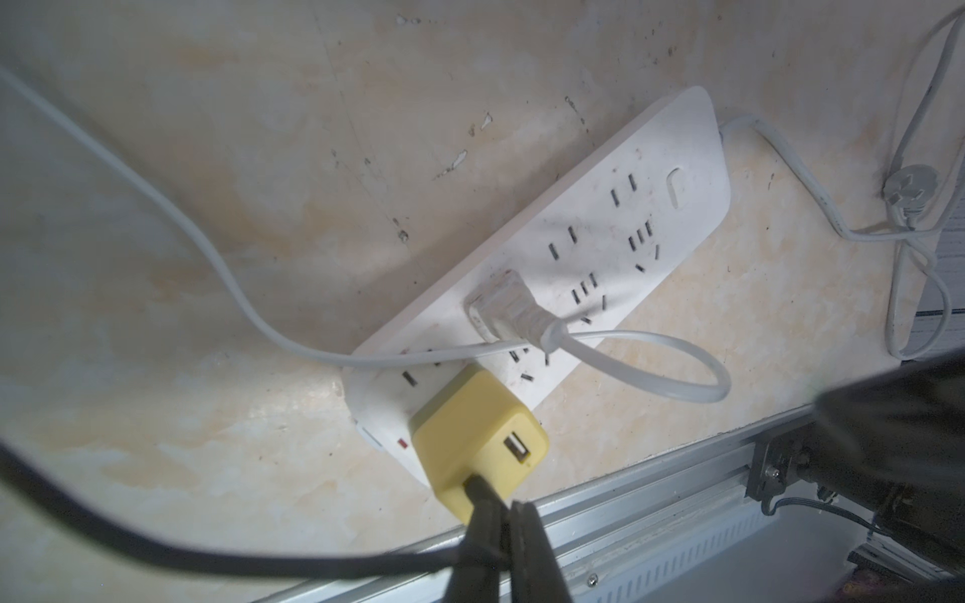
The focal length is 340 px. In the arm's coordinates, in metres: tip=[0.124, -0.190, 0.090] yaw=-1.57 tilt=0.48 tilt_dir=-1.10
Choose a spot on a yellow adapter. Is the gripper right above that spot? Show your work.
Yellow adapter: at (480, 434)
Spot straight below the gripper: (455, 444)
Offset right in the image: about 0.008 m
Offset up in the image: about 0.004 m
Image right, in the arm's axes = (cos(yaw), sin(yaw)) = (cos(-1.57), sin(-1.57)) = (0.001, -1.000)
Image up, in the arm's axes = (-sin(yaw), cos(yaw)) = (1.000, 0.001)
Move = offset right * image right + offset up * image up = 0.008 * (0.001, -1.000) + 0.004 * (1.000, 0.001) = (0.004, -0.008) m
New position = tip + move = (0.124, -0.190) + (0.004, -0.008) = (0.128, -0.198) m
Length of the move = sqrt(0.004^2 + (-0.008)^2) = 0.009 m
Lined up (within 0.02 m)? 0.009 < 0.02, so yes
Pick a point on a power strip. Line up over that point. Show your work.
Power strip: at (652, 208)
Spot straight below the gripper: (455, 444)
Offset right in the image: about 0.120 m
Offset up in the image: about 0.077 m
Image right, in the arm's axes = (cos(yaw), sin(yaw)) = (cos(-1.57), sin(-1.57)) = (0.001, -1.000)
Image up, in the arm's axes = (-sin(yaw), cos(yaw)) = (1.000, 0.001)
Move = offset right * image right + offset up * image up = 0.120 * (0.001, -1.000) + 0.077 * (1.000, 0.001) = (0.077, -0.120) m
New position = tip + move = (0.124, -0.190) + (0.077, -0.120) = (0.201, -0.310) m
Length of the move = sqrt(0.077^2 + (-0.120)^2) = 0.143 m
Lined up already (within 0.02 m)? 0.143 >= 0.02, so no
